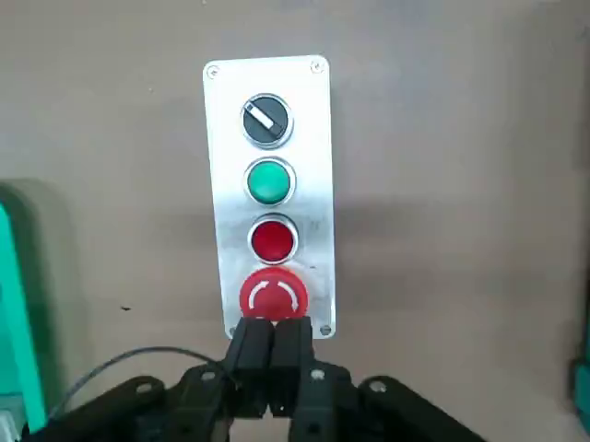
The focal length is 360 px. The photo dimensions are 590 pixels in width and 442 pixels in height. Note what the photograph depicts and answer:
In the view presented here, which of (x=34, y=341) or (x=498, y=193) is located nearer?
(x=498, y=193)

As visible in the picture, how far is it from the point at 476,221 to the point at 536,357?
0.424 ft

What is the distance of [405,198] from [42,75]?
0.289 metres

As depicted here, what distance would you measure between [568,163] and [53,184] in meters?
0.396

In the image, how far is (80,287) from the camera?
297 millimetres

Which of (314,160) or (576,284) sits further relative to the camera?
(576,284)

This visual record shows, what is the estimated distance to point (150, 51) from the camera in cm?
25.9

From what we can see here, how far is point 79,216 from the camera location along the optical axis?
0.936 ft

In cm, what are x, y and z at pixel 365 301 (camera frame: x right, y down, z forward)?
(5.5, 6.2, 28.9)

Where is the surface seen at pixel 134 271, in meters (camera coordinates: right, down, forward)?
(-0.135, 0.038, 0.292)

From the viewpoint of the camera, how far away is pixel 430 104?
0.259 metres

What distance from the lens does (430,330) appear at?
291 millimetres

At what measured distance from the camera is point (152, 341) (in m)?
0.303

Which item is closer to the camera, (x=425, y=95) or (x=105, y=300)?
(x=425, y=95)

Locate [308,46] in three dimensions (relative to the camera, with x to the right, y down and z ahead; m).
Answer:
(0.008, -0.128, 0.254)

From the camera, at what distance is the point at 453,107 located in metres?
0.258

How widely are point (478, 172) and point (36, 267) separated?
14.31 inches

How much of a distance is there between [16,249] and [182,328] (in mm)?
140

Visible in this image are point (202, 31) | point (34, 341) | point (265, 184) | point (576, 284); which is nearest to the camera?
point (265, 184)

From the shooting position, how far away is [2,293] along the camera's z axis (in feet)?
0.955

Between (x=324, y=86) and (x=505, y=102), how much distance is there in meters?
0.149

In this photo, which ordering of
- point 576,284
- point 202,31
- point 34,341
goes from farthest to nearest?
point 34,341, point 576,284, point 202,31

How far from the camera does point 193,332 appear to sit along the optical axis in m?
0.300
